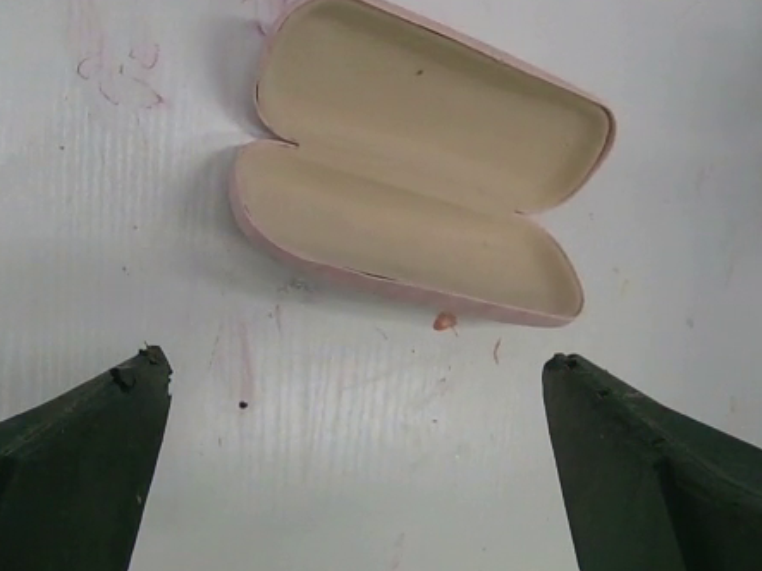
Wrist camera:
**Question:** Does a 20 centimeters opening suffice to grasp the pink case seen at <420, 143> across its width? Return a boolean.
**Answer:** True

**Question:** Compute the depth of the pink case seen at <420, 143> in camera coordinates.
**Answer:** Roughly 28.8 centimeters

